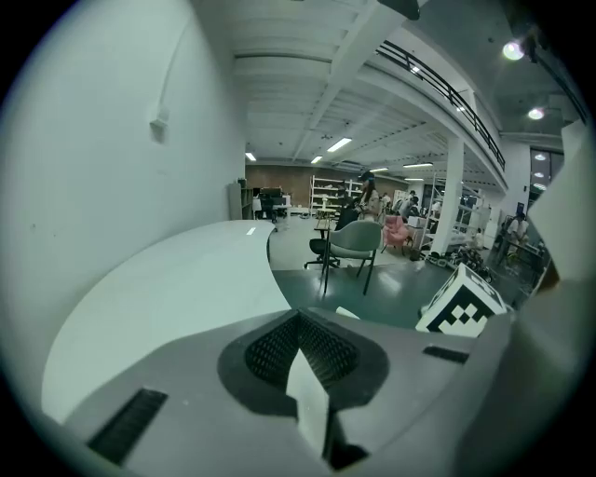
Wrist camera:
| closer to camera (point column 318, row 123 vs point column 184, row 181) | Point column 184, row 181 |
| depth to point column 414, row 188 | 4.5 m |
| point column 410, row 243 observed depth | 3.3 m |
| point column 276, row 234 z distance from camera | 3.9 m |
| point column 370, row 318 distance to camera | 1.1 m |
| point column 414, row 188 distance from point column 370, row 318 | 6.0 m |
| point column 207, row 212 distance from viewpoint | 1.0 m |
